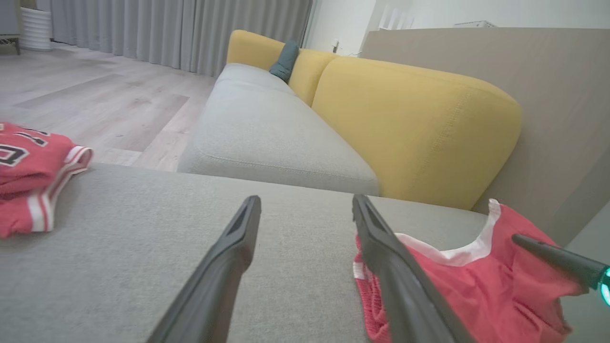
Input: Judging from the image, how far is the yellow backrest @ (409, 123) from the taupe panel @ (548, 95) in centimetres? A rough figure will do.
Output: Around 40 cm
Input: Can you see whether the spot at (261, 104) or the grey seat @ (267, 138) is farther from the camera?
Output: The spot at (261, 104)
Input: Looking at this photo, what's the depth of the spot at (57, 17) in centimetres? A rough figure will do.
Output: Around 254 cm
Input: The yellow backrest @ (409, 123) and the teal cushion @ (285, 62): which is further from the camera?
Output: The teal cushion
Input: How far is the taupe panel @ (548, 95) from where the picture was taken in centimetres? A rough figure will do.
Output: Around 63 cm
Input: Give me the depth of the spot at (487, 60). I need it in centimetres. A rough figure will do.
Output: Around 81 cm
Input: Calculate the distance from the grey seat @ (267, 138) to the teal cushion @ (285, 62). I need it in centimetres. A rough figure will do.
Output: Around 188 cm
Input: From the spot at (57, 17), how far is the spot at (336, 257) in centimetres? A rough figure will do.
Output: Around 427 cm
